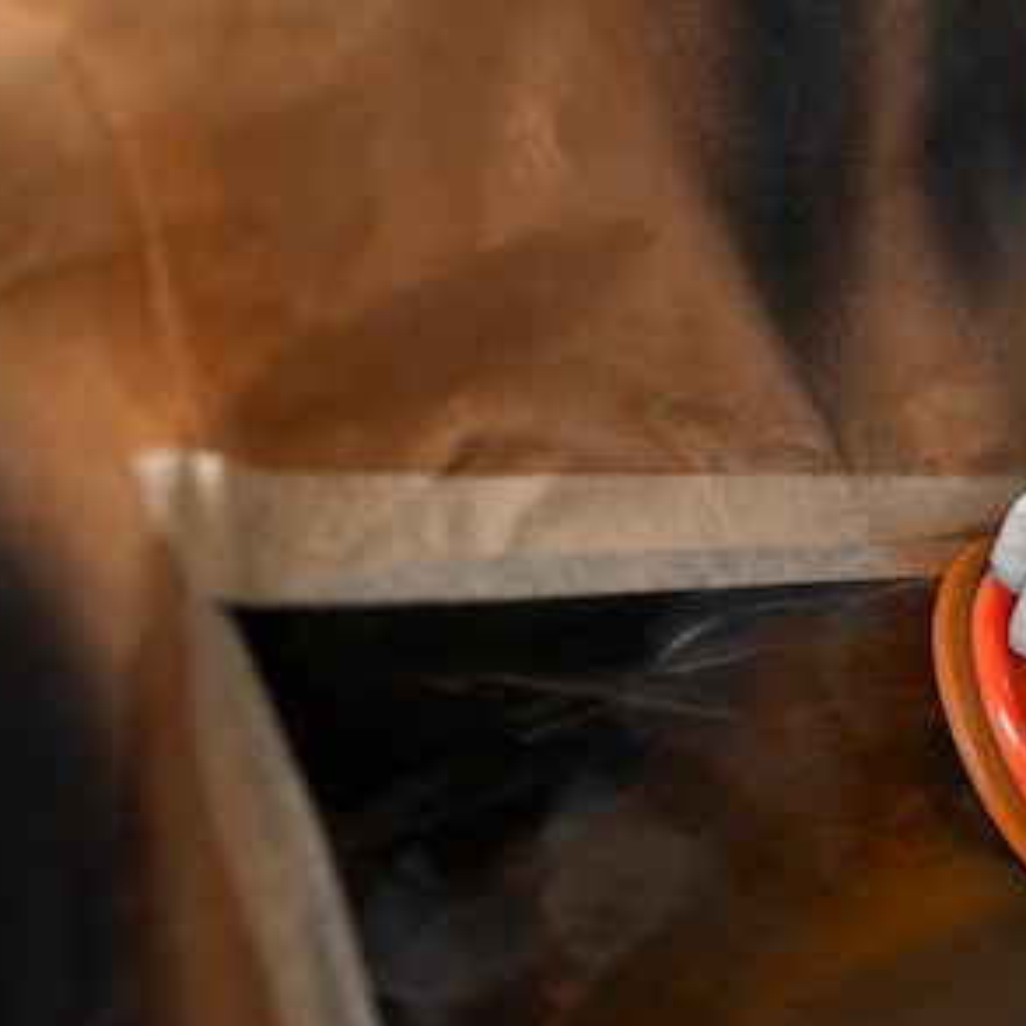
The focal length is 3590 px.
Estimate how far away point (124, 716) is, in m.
0.995
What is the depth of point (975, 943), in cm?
116.2
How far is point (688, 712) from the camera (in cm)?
111.3
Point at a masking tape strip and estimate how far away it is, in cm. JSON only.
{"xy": [544, 530], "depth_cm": 109.8}
